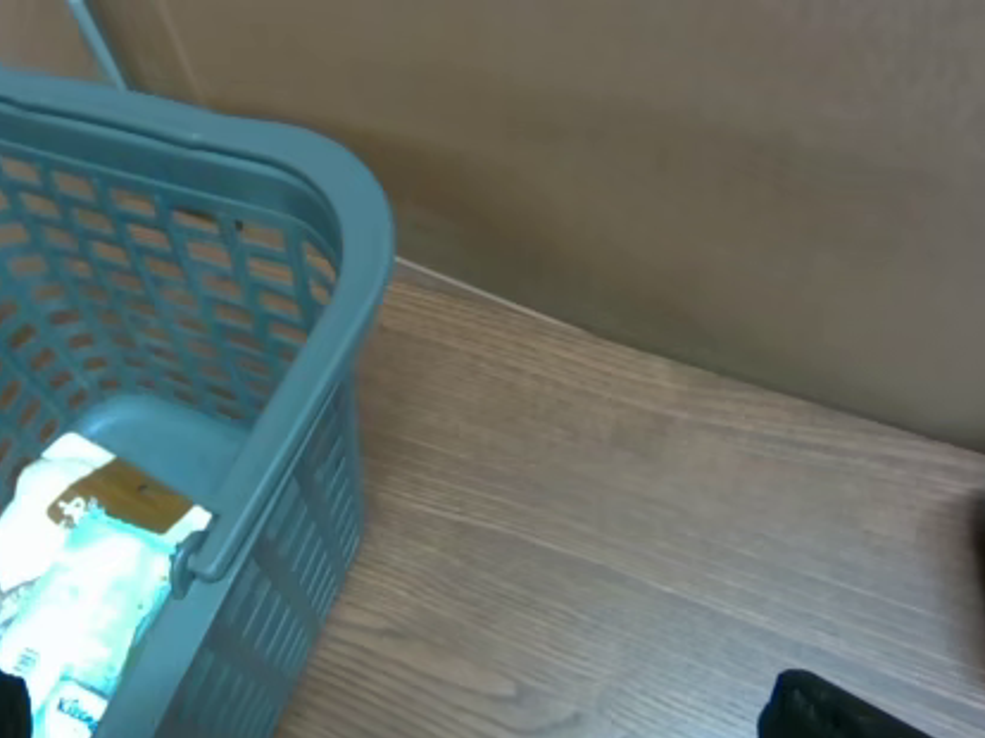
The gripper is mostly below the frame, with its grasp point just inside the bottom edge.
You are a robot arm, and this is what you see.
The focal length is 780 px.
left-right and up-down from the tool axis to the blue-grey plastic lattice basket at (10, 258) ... Left: 21.2 cm, then down: 3.2 cm.
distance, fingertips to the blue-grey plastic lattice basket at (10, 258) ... 42.0 cm.
